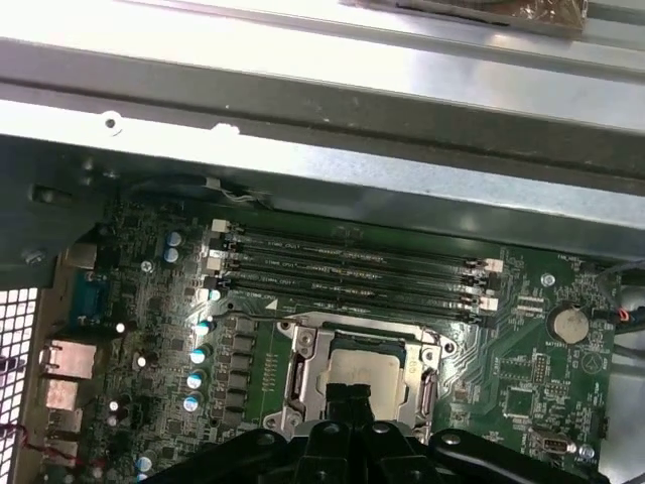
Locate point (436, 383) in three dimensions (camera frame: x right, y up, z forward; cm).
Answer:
(6.5, -7.7, 22.3)

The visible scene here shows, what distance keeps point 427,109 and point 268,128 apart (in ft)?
0.10

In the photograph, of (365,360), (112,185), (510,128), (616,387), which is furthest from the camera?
(616,387)

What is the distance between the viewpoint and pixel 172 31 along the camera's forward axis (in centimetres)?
25.4

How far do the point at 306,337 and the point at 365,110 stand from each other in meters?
0.16

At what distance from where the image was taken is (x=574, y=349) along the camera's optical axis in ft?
0.75

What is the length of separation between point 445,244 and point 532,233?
4.9 centimetres

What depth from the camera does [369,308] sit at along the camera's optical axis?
0.742 ft

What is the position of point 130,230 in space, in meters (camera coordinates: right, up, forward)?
(-0.108, 0.009, 0.226)

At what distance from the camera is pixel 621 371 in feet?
0.80

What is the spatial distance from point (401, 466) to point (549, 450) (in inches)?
6.97

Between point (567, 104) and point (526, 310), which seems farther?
point (567, 104)

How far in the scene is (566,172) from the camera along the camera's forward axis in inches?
3.18

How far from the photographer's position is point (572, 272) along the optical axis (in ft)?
0.76

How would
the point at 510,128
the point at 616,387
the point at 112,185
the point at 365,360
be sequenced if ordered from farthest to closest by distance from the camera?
1. the point at 616,387
2. the point at 365,360
3. the point at 112,185
4. the point at 510,128

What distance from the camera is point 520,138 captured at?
0.08 m

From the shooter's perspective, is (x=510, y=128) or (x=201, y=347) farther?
(x=201, y=347)

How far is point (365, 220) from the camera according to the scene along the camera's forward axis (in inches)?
8.56

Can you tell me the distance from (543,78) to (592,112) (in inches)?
1.50

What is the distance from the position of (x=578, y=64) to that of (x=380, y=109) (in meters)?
0.26

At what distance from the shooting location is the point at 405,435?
0.362ft

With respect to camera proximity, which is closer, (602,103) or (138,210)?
(138,210)

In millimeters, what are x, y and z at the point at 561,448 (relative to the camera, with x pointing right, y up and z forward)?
(132, -110, 216)
